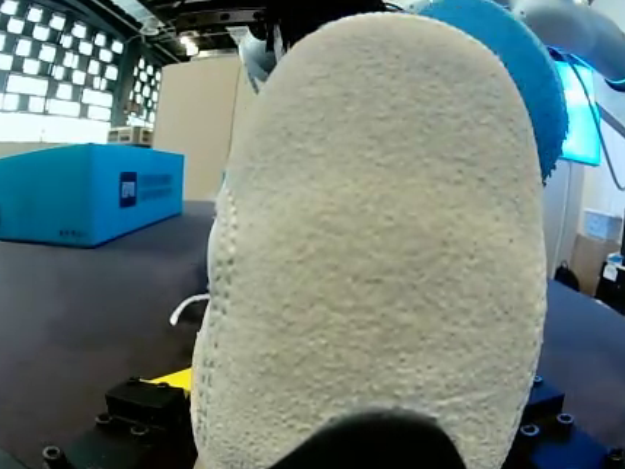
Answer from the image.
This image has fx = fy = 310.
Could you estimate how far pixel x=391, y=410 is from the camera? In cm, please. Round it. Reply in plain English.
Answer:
Measured from the camera, pixel x=391, y=410 is 4 centimeters away.
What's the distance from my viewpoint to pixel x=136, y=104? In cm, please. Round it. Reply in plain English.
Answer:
From the look of it, pixel x=136, y=104 is 543 centimeters from the camera.
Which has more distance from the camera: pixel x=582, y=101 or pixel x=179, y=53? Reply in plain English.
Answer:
When pixel x=179, y=53 and pixel x=582, y=101 are compared by camera distance, the farther is pixel x=179, y=53.
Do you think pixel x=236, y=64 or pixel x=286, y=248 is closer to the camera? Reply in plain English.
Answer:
Comparing pixel x=236, y=64 and pixel x=286, y=248, the smaller distance from the camera belongs to pixel x=286, y=248.
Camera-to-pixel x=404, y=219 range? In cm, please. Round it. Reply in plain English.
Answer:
The z-distance from the camera to pixel x=404, y=219 is 5 centimeters.
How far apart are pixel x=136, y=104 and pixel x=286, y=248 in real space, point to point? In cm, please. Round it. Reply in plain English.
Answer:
Measured in 3D, the distance from pixel x=136, y=104 to pixel x=286, y=248 is 718 centimeters.
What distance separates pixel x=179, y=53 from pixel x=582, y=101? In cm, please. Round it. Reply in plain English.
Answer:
As the crow flies, pixel x=179, y=53 to pixel x=582, y=101 is 695 centimeters.
